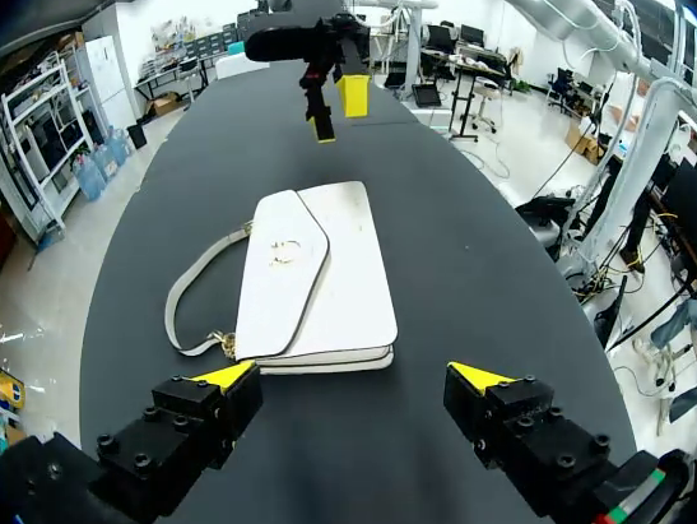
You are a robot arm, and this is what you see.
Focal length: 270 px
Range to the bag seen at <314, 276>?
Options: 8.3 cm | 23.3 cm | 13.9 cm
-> 23.3 cm
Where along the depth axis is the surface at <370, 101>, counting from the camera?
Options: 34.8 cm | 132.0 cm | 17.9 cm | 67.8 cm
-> 67.8 cm
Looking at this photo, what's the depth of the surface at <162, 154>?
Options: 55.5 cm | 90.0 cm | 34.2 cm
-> 55.5 cm
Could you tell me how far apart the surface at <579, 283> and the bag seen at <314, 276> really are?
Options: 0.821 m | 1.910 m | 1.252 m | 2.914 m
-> 1.252 m
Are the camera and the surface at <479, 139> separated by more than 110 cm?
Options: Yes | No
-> Yes
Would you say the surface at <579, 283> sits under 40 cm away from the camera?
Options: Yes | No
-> No
